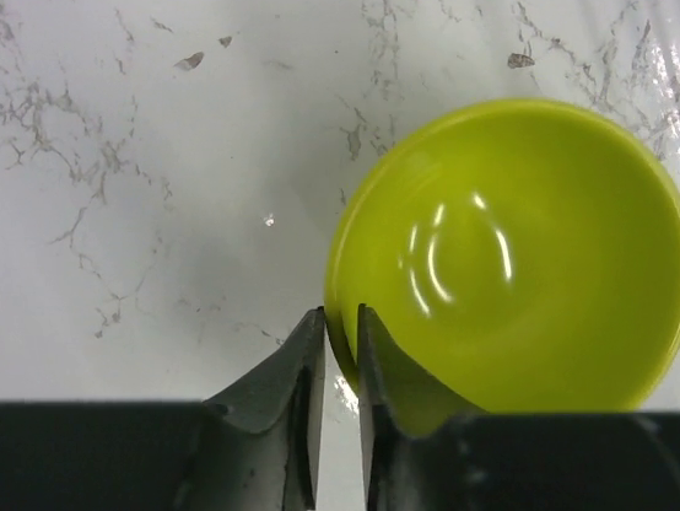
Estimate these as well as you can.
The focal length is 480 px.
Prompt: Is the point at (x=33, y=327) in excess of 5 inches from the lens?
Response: Yes

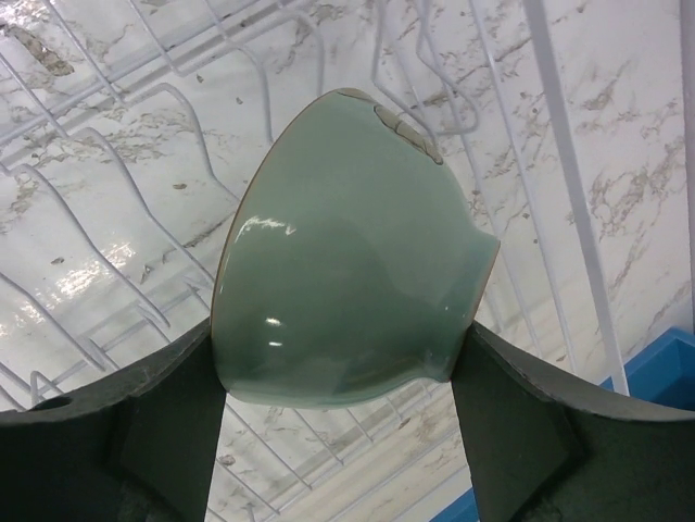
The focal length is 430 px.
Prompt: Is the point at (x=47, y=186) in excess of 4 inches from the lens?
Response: Yes

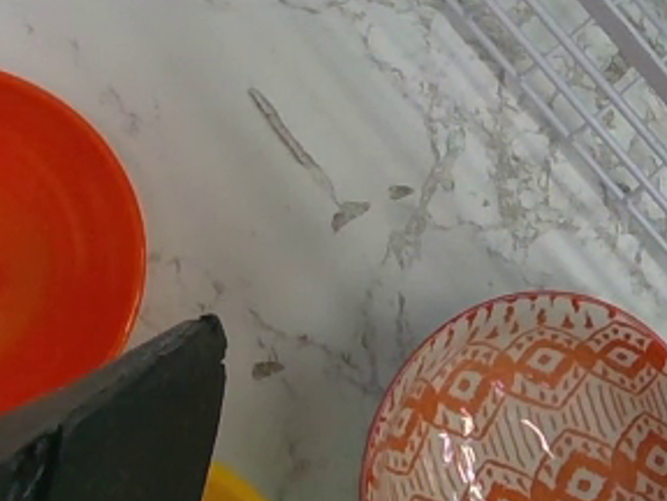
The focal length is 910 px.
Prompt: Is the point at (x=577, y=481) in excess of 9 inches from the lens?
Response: Yes

